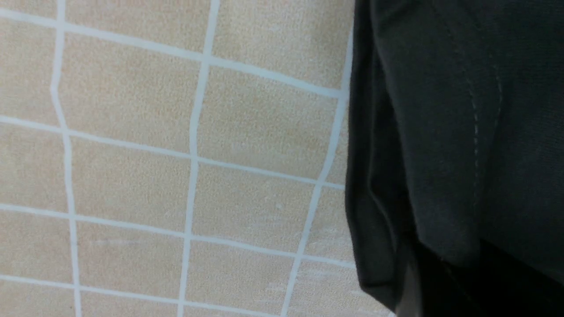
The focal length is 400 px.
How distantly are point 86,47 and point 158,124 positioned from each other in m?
0.034

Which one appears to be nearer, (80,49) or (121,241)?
(80,49)

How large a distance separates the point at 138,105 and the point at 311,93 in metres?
0.062

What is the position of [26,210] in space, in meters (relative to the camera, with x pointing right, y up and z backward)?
(-0.104, -0.019, -0.161)

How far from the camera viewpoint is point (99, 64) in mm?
136

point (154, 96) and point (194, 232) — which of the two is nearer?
point (154, 96)

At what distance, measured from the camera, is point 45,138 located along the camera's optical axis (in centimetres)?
14.7

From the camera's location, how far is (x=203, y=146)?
0.150 m

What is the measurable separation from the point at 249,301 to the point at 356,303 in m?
0.050

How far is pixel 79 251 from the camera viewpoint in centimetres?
17.1

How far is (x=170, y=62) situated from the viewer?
136 mm

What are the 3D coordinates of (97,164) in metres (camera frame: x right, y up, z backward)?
(-0.071, 0.000, -0.153)

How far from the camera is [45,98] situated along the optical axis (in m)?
0.141

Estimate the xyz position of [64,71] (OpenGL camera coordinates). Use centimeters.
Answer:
(-7.5, 3.2, -13.6)

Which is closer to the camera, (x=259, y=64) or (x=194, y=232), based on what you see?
(x=259, y=64)

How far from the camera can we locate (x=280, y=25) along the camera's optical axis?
0.430 feet

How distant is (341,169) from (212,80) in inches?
2.34

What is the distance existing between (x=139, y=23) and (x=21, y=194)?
0.086 metres

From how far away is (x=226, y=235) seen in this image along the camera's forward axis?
16.9 centimetres

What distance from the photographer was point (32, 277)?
177mm

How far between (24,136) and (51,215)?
3.5 centimetres
